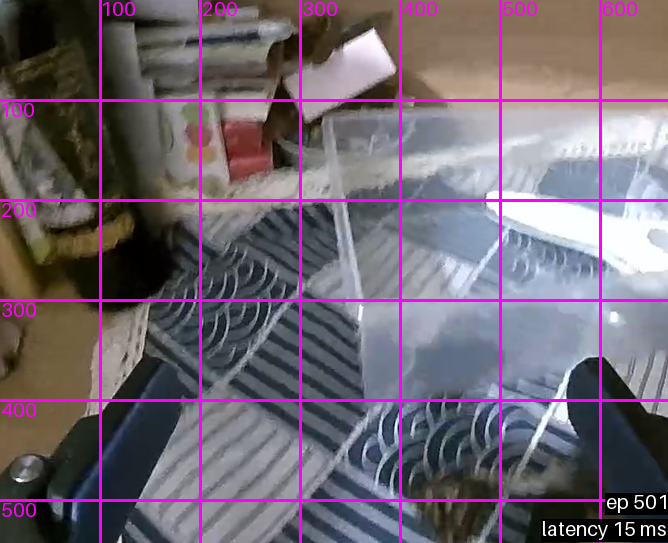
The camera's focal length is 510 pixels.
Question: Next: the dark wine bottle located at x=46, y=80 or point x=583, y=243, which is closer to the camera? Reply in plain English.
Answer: The closer one is the dark wine bottle located at x=46, y=80.

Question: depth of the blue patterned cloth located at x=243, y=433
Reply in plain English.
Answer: Roughly 0.226m from the viewpoint.

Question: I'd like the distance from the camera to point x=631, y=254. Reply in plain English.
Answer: Maybe 0.257m.

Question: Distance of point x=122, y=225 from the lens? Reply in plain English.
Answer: Close to 0.260m.

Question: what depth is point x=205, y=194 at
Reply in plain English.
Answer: Looks like 0.313m.

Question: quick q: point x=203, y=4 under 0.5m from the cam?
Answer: yes

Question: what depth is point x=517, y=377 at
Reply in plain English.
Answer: Around 0.232m.

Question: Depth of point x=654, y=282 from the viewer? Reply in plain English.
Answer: Around 0.189m.

